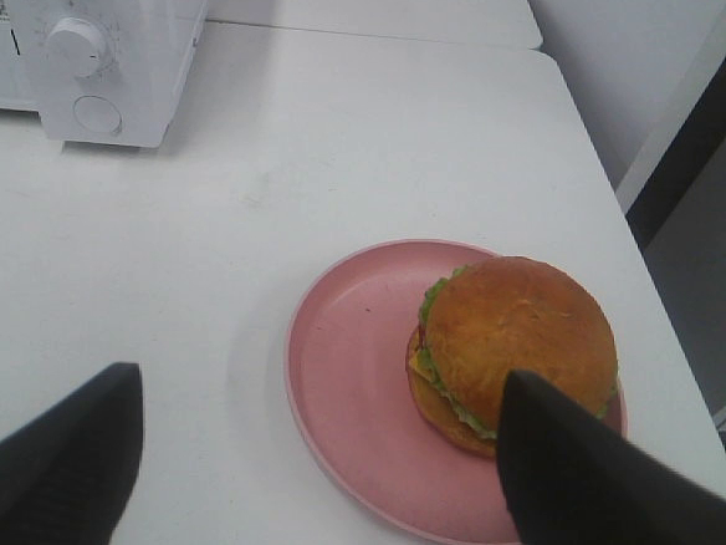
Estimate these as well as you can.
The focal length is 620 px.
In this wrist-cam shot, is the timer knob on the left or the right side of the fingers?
Left.
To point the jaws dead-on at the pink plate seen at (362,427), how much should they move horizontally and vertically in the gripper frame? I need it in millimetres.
24 millimetres to the right, 157 millimetres down.
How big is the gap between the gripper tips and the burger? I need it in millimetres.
217 millimetres.
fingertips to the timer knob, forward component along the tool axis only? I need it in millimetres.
354 millimetres.
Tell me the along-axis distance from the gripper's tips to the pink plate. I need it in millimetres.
203 millimetres.
